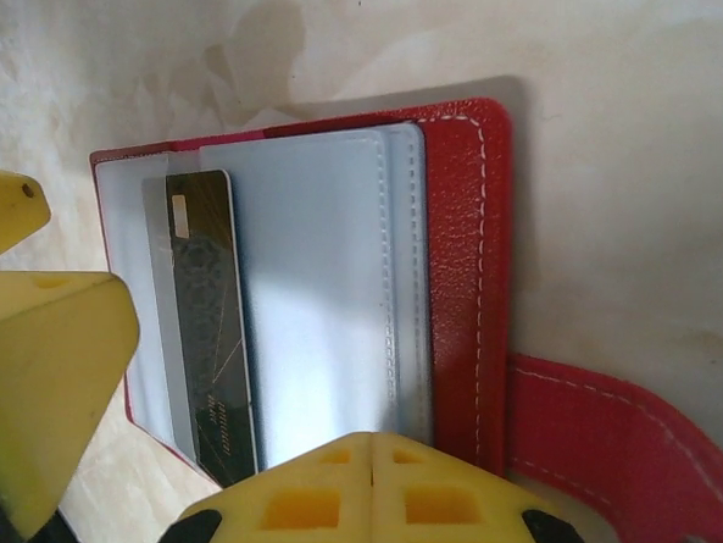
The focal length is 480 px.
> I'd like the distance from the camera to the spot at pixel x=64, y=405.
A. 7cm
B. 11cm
A.
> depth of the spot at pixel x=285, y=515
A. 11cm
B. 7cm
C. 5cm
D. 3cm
B.
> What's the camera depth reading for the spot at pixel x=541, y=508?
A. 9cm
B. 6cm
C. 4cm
B.
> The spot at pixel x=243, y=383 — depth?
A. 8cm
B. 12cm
B.
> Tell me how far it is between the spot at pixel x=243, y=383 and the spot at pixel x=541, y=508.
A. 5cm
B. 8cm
B.
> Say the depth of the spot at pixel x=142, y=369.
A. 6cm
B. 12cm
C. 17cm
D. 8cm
C.
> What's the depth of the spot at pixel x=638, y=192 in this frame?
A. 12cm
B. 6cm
B.
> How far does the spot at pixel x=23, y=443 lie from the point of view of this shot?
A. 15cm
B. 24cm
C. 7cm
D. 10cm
C.
